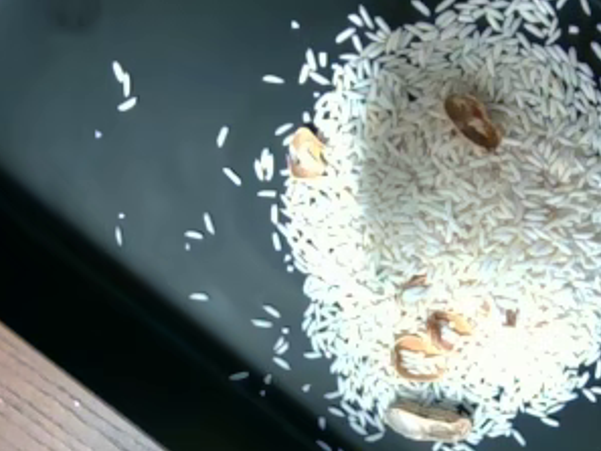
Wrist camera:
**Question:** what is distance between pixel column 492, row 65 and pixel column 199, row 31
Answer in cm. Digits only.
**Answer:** 9.1

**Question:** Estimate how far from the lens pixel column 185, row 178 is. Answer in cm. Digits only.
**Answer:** 21.7

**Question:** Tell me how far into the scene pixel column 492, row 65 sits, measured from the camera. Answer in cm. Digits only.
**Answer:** 19.7

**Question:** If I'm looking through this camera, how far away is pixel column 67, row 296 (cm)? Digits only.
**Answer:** 21.4

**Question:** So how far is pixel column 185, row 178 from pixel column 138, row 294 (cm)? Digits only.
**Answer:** 4.2

